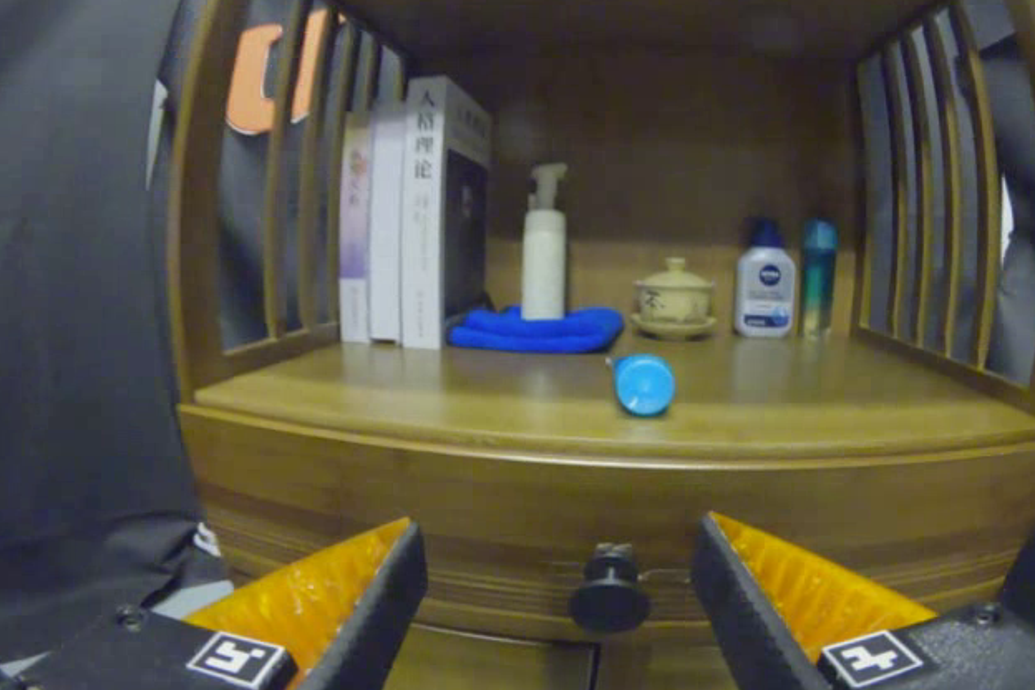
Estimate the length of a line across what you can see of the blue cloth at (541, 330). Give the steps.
True size: about 15.1 cm
Edge pixels: (451, 330), (621, 330)
Size in pixels = 621 - 451 = 170 px
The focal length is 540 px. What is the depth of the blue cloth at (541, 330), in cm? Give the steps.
Depth = focal length * true size / size in pixels = 540 * 15.1 / 170 = 48.0 cm
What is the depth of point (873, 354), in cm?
43.5
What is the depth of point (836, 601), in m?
0.090
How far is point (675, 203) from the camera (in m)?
0.562
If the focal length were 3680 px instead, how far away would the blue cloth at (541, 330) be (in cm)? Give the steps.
Depth = focal length * true size / size in pixels = 3680 * 15.1 / 170 = 326.9 cm
